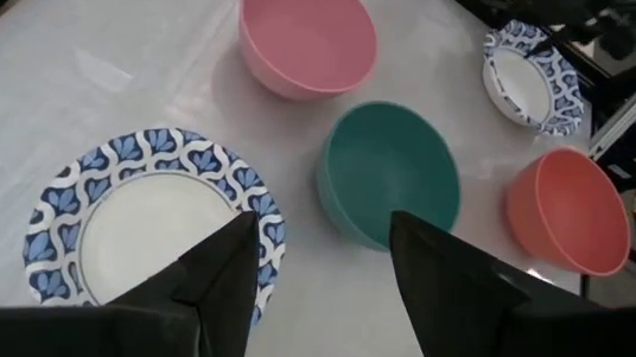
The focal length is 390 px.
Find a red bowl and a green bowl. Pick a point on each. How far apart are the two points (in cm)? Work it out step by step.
Red bowl: at (566, 212), depth ~ 51.4 cm
Green bowl: at (387, 171), depth ~ 42.7 cm
Difference in the image plane ~ 27.2 cm
Depth difference = 51.4 - 42.7 = 8.7 cm
Total distance = sqrt(difference in the image plane**2 + depth difference**2) = sqrt(27.2**2 + 8.7**2) = 28.6 cm
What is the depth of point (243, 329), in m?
0.09
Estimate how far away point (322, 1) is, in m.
0.44
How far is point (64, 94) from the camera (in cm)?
34.4
